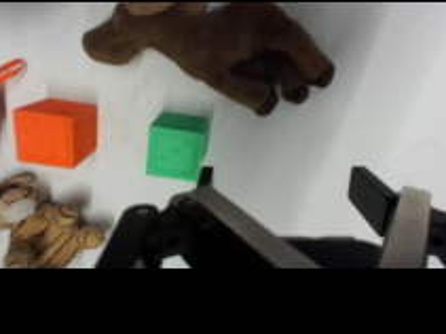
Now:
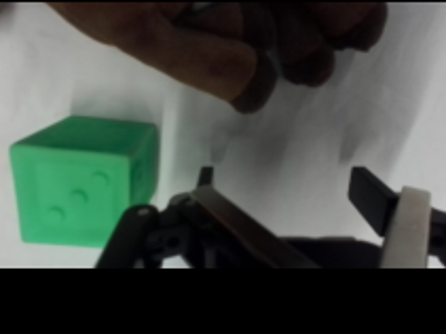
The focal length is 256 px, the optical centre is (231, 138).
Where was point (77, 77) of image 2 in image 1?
[169, 90]
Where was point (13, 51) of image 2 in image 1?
[137, 75]
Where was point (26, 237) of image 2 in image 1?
[147, 172]
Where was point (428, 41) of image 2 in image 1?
[362, 82]
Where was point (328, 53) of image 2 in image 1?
[305, 88]
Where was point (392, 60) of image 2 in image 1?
[342, 91]
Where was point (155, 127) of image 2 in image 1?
[208, 121]
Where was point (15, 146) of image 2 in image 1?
[151, 126]
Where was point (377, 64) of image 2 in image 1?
[334, 93]
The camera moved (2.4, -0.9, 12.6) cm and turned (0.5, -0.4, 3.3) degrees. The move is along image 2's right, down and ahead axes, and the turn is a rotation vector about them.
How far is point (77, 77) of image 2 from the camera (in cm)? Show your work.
In image 1: (169, 90)
Lens distortion: small
Without the rotation = (169, 90) rotated by (-0.5, 0.4, -3.3) degrees = (168, 96)
Shift in x = 168 - 77 = 91 px
Pixels from centre = 168 - 231 = -63 px
Depth = (focal length * move right - pixels from centre * move ahead) / shift = (256 * 2.4 - (-63) * 12.6) / 91 = (614.4 - (-793.8)) / 91 = 1408.2 / 91 = 15.5 cm
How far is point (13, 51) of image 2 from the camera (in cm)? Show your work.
In image 1: (137, 75)
Lens distortion: small
Without the rotation = (137, 75) rotated by (-0.5, 0.4, -3.3) degrees = (136, 83)
Shift in x = 136 - 13 = 123 px
Pixels from centre = 136 - 231 = -95 px
Depth = (focal length * move right - pixels from centre * move ahead) / shift = (256 * 2.4 - (-95) * 12.6) / 123 = (614.4 - (-1197)) / 123 = 1811.4 / 123 = 14.7 cm
